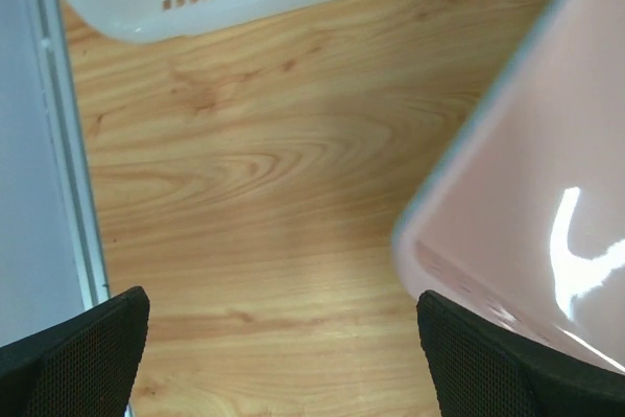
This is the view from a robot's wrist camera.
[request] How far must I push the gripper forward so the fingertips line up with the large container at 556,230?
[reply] 11.0 cm
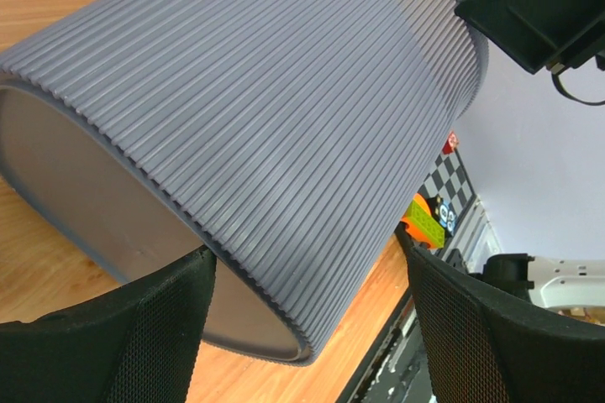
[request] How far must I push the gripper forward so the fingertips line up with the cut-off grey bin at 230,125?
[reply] 3.8 cm
